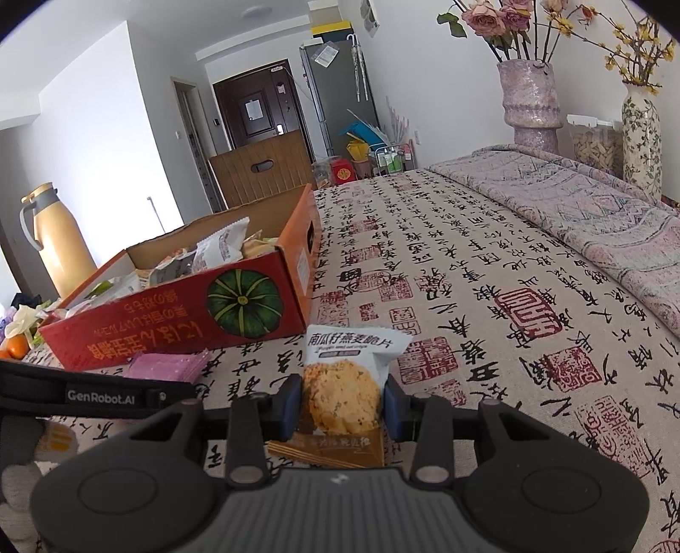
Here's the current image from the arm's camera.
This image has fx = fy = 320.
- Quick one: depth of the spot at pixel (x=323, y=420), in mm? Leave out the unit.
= 114
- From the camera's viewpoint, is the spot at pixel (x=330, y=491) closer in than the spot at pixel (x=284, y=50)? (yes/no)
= Yes
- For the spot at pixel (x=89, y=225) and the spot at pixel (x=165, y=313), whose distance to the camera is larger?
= spot at pixel (x=89, y=225)
